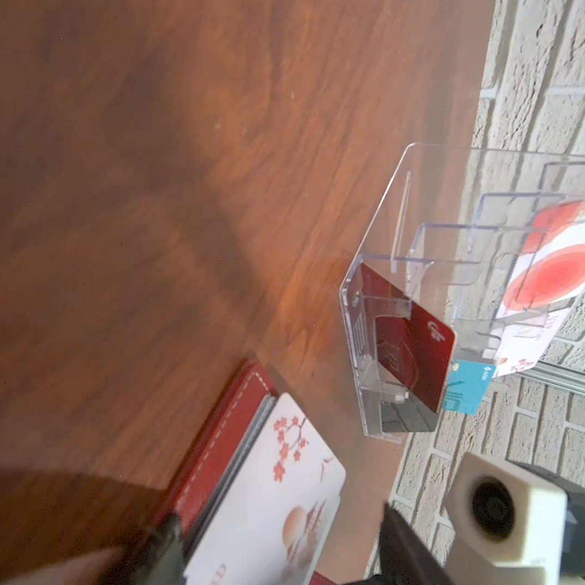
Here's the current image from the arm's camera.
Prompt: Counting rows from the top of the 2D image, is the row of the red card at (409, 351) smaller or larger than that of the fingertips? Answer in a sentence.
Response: The row number is smaller for the red card at (409, 351).

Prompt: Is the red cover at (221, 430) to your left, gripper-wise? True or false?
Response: True.

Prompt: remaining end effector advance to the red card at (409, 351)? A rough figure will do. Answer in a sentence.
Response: Ignoring sideways offset, the red card at (409, 351) is ahead of the fingertips along the approach axis by 10cm.

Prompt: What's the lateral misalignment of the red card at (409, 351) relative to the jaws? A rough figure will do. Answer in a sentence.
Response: To be in line with the red card at (409, 351), the fingertips should slide 7cm right.

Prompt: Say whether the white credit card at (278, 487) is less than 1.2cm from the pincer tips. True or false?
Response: False.

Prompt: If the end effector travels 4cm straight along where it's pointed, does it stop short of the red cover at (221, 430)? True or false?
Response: False.

